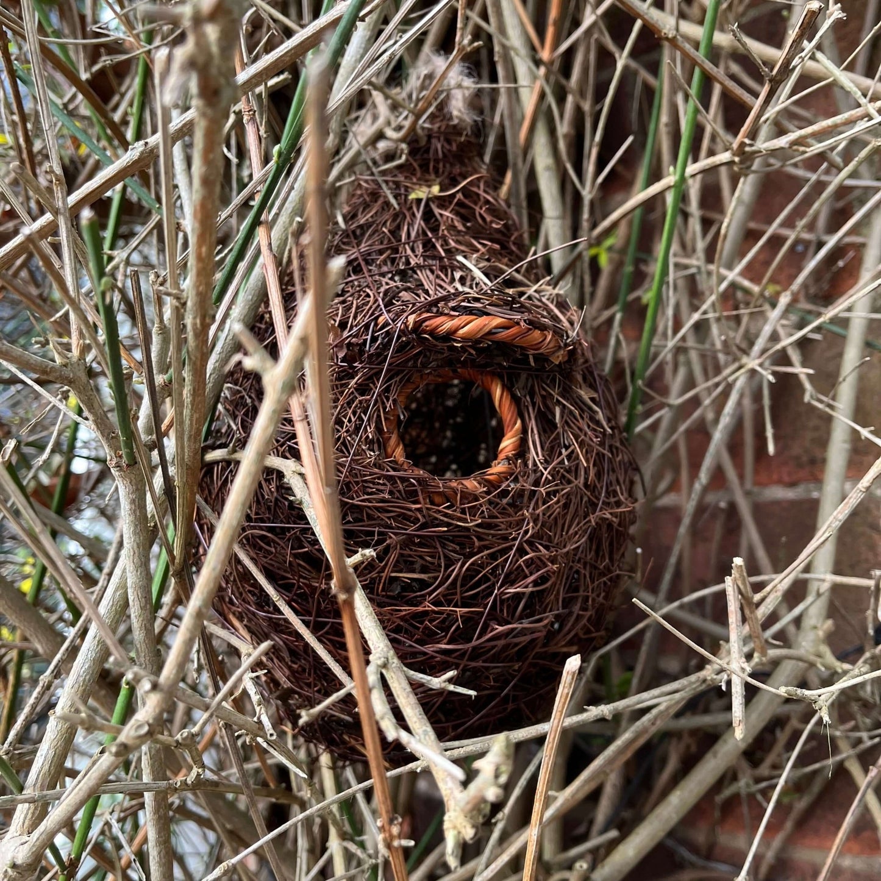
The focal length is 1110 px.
Q: Let's figure out how wide the nest entrance hole is. Give it in centimetres. Use a full sentence.
A: The width of the nest entrance hole is 3 cm.
Q: Please check if the tuft of white fluff's width goes beyond 6 cm. Yes or no?
A: no
Q: From the camera, how far is the tuft of white fluff? Give it in centimetres. Use a full sentence.
A: Measured from the camera, the tuft of white fluff is 33 cm away.
